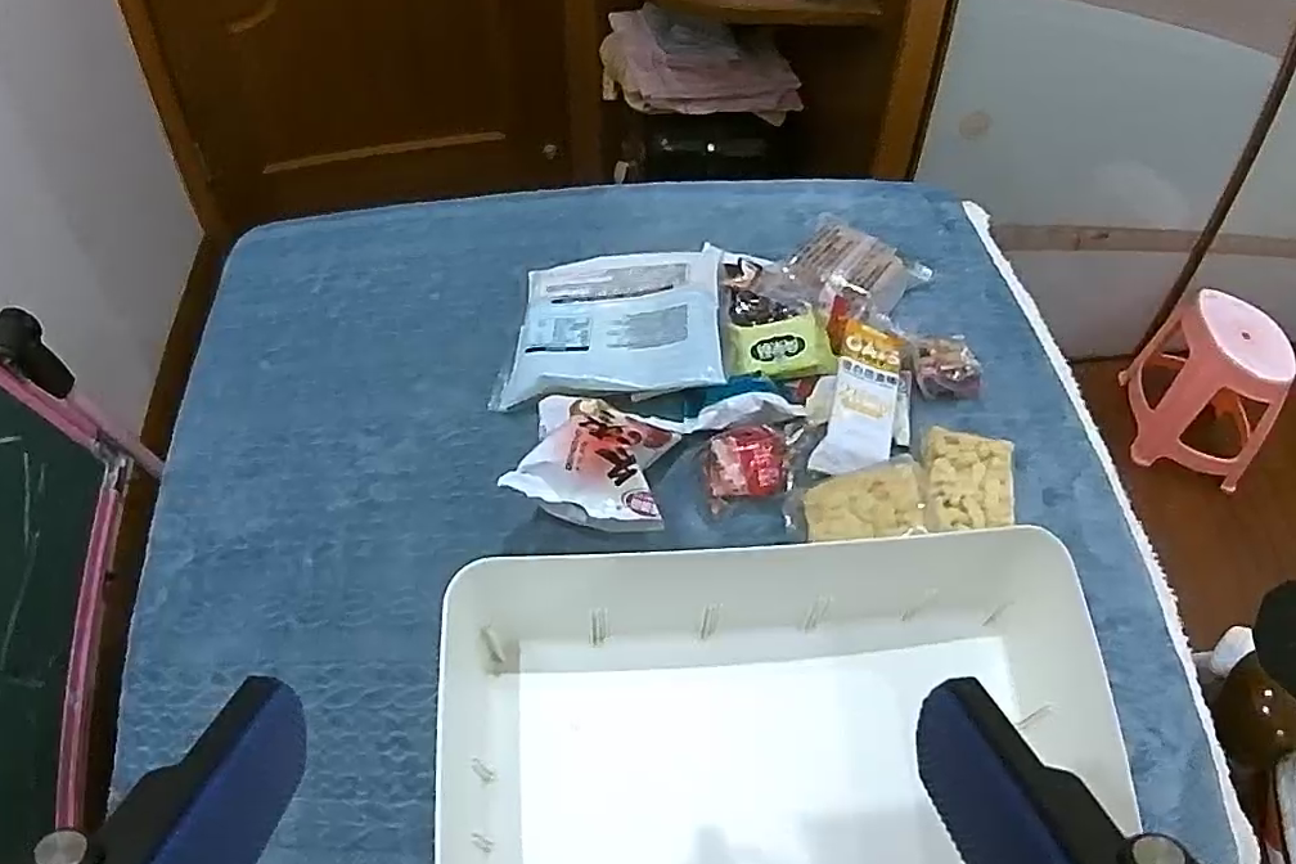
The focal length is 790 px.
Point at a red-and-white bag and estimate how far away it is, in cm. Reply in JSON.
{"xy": [589, 472], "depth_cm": 43.1}
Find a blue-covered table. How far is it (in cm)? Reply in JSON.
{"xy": [325, 421], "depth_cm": 51.9}
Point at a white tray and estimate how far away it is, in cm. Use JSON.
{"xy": [467, 755], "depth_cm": 35.0}
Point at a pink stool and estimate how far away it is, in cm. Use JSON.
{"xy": [1205, 396], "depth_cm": 112.2}
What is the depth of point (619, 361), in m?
0.50
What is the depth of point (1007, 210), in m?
1.09
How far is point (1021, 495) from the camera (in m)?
0.47
